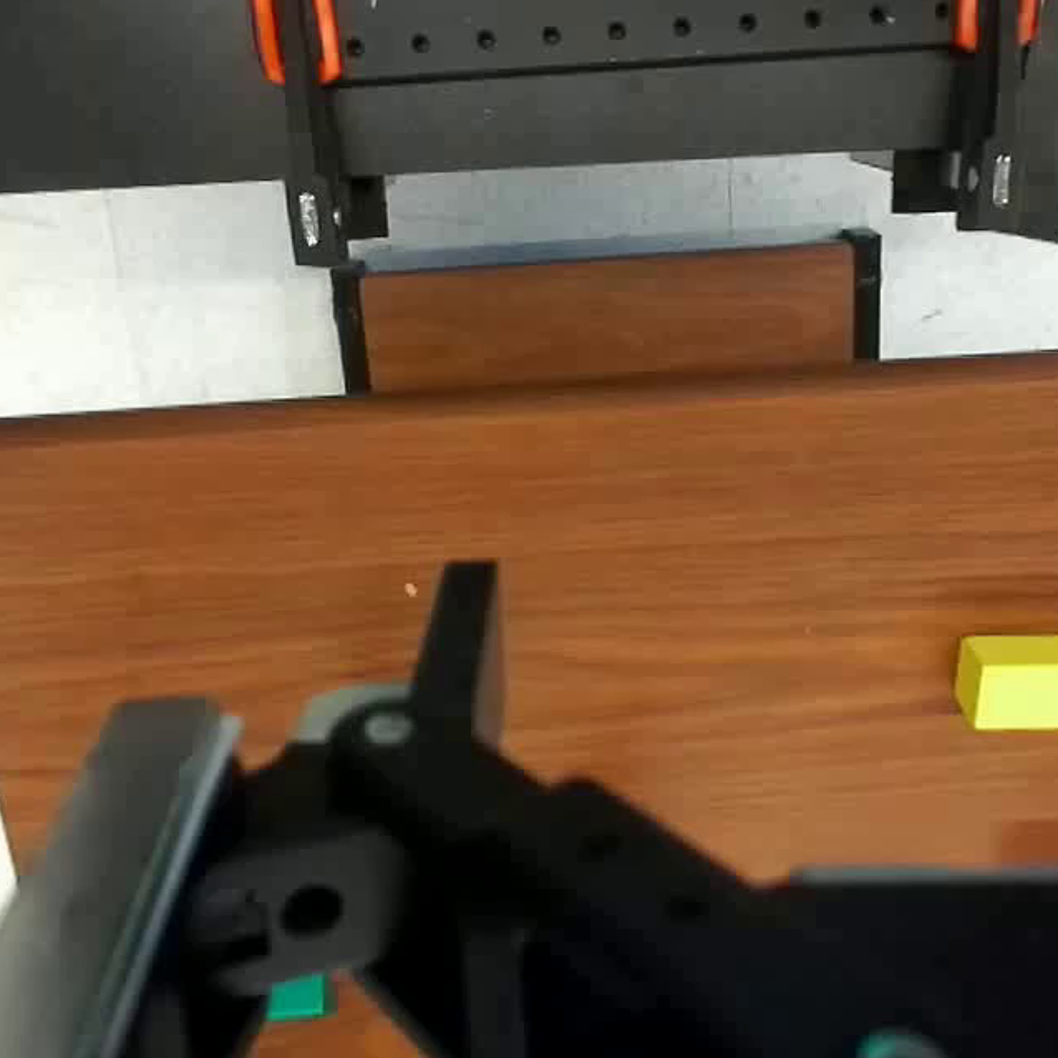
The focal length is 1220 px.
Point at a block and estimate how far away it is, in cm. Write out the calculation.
Location: (1038, 682)
Edges: (1042, 635), (1042, 728)
Size in pixels = 728 − 635 = 93 px
True size ≈ 3.8 cm
Distance = focal length × true size / size in pixels = 1220 × 3.8 / 93 = 49.8 cm
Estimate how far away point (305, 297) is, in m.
1.250
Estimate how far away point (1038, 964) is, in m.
0.086
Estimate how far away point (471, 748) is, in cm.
11.1
